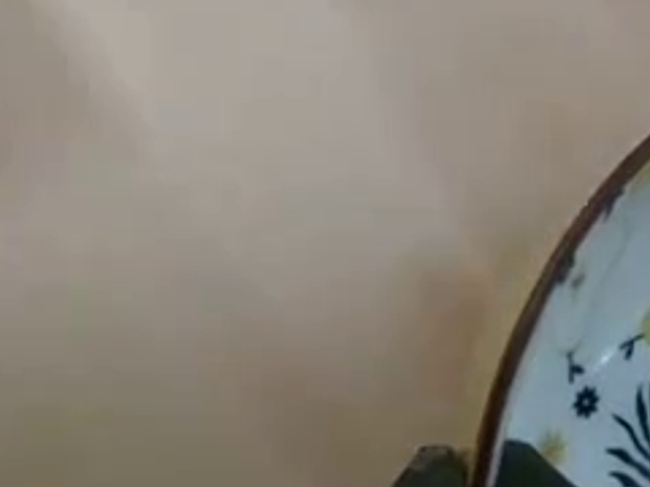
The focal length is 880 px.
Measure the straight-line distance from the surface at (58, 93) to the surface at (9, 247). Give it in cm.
About 2.9 cm, straight-line.

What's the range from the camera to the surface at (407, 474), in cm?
Around 9.4 cm.

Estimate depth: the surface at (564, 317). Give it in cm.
Estimated at 12.7 cm.

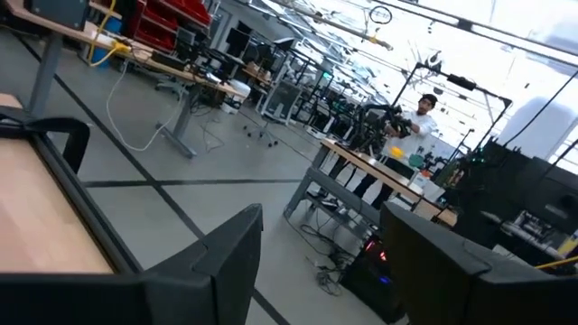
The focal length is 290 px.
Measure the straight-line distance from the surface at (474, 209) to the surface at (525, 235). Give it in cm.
About 34.8 cm, straight-line.

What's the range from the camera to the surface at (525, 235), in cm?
Around 204.5 cm.

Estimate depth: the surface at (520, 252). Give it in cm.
Estimated at 205.0 cm.

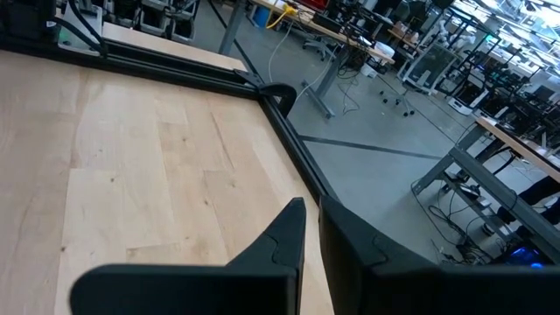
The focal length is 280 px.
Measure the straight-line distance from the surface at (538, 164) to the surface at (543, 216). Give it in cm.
About 44.0 cm, straight-line.

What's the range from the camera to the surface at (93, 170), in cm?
Around 30.5 cm.

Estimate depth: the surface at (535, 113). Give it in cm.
Estimated at 233.0 cm.

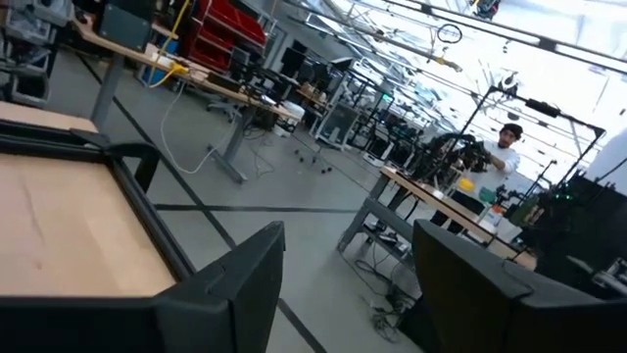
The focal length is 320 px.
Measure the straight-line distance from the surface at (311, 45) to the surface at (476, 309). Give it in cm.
About 580.6 cm, straight-line.

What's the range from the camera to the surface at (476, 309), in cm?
Around 6.9 cm.

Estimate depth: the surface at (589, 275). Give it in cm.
Estimated at 201.9 cm.

